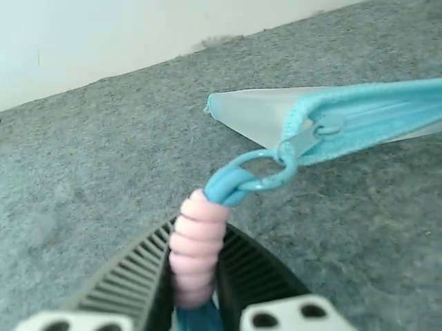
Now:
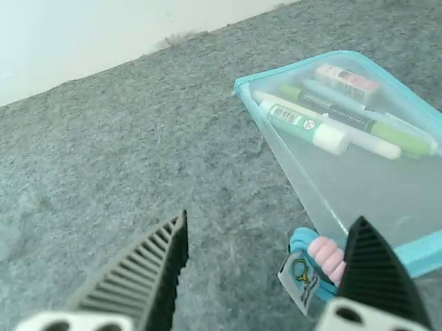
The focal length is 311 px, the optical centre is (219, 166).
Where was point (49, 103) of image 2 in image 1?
[86, 98]
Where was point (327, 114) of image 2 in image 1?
moved
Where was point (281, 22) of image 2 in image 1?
[319, 29]
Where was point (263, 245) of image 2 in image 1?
[294, 253]
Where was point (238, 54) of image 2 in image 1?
[274, 60]
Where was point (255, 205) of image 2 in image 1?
[287, 213]
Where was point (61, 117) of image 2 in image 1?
[97, 112]
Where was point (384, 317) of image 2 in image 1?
on the gripper
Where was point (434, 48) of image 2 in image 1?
out of view
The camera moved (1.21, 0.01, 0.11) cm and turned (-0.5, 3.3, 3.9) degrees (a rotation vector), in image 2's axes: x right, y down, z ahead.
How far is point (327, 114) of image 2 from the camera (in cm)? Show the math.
Match in image 1: it moved, so can't triangulate
Depth ≈ 27.5 cm
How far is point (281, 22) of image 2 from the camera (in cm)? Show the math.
Match in image 1: (319, 29)
Lens distortion: small
Without the rotation = (319, 29) rotated by (0.5, -3.3, -3.9) degrees = (290, 22)
Disparity in x = 290 − 281 = 9 px, too small to triangulate
Depth ≈ 38.5 cm
